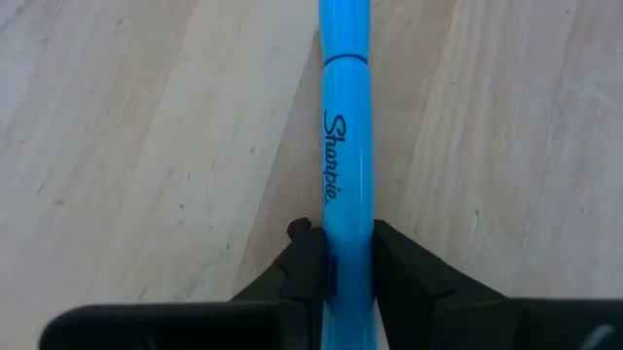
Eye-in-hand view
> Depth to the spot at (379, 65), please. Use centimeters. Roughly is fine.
9 cm
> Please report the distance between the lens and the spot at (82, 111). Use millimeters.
85 mm
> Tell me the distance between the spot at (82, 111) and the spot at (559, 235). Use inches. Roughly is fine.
5 in
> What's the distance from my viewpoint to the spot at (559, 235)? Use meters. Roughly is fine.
0.09 m
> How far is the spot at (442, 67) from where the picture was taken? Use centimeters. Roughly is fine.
9 cm
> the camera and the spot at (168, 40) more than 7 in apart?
no
